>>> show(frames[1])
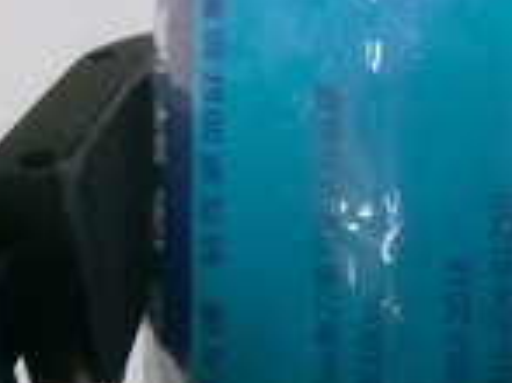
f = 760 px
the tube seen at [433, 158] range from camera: 6.9cm
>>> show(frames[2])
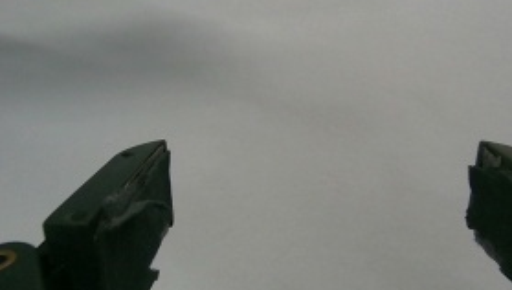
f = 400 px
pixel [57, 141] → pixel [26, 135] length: 2.1cm
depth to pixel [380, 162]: 19.8cm
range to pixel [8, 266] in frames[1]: 8.2cm
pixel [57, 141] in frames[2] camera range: 22.7cm
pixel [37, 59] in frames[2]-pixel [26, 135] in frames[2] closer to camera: Pixel [26, 135] in frames[2]
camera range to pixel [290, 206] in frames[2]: 19.0cm
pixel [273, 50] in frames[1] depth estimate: 7.2cm
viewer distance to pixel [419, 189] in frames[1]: 6.9cm
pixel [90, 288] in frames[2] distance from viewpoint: 7.0cm
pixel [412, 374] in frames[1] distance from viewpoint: 7.1cm
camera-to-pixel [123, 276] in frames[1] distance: 9.2cm
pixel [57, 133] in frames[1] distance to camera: 8.4cm
